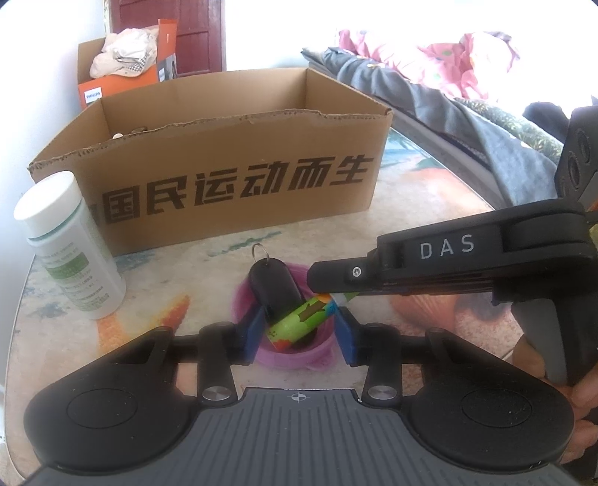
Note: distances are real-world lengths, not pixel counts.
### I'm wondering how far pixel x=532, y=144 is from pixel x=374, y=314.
45.1 cm

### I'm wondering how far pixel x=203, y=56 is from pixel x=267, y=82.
170.9 cm

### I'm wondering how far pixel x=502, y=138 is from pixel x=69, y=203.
56.7 cm

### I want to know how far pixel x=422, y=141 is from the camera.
49.4 cm

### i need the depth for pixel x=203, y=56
150.9 cm

